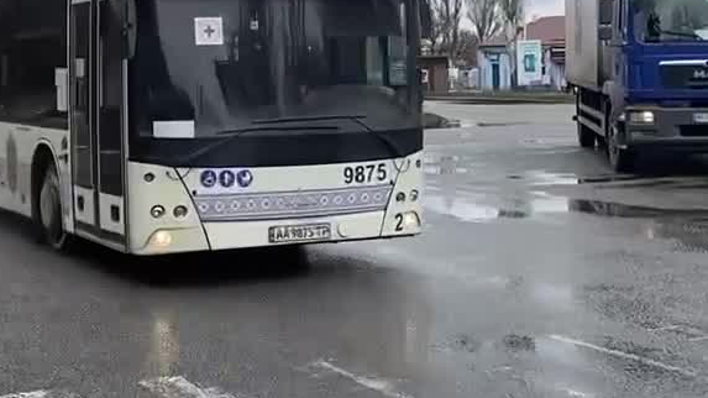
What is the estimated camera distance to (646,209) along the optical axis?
15.3 meters

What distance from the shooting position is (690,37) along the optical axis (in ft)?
61.1

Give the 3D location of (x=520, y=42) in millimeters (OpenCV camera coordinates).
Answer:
(8702, -8158, 68548)

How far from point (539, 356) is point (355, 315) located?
1798mm

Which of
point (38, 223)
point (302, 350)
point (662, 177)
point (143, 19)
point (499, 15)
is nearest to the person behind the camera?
point (302, 350)

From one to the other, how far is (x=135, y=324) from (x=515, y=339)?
261 cm

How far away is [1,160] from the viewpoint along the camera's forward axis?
13753 mm

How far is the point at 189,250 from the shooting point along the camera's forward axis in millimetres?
10140

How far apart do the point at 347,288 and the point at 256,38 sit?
82.0 inches

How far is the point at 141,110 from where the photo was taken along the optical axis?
398 inches

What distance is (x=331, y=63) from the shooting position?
34.7ft

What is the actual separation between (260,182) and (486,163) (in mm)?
13079

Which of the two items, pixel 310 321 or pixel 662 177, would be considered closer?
pixel 310 321

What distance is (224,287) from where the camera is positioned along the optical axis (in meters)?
10.5

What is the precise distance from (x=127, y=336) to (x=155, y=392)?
5.36ft

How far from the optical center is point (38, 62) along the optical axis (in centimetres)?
1231

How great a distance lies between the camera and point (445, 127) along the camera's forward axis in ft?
119

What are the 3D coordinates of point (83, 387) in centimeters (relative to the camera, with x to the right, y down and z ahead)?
(-146, 101, 715)

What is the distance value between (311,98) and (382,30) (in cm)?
86

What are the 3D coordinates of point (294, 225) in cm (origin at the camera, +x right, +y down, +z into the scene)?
(-47, 21, 1042)

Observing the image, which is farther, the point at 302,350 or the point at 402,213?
the point at 402,213

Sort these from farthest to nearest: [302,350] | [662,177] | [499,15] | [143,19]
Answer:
1. [499,15]
2. [662,177]
3. [143,19]
4. [302,350]

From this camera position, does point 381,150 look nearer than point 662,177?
Yes
